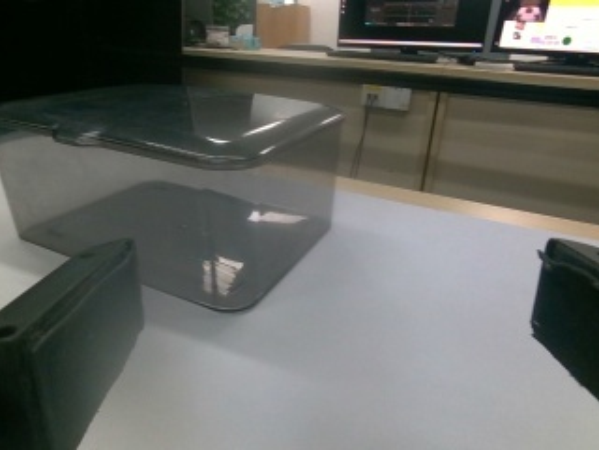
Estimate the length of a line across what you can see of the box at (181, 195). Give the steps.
Physical size: about 25.7 cm
Opposite edges: (1, 176), (330, 212)
Size in pixels = sqrt((330 - 1)^2 + (212 - 176)^2) = 331 px
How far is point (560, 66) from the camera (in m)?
1.42
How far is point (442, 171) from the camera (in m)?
1.50
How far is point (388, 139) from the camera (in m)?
1.51
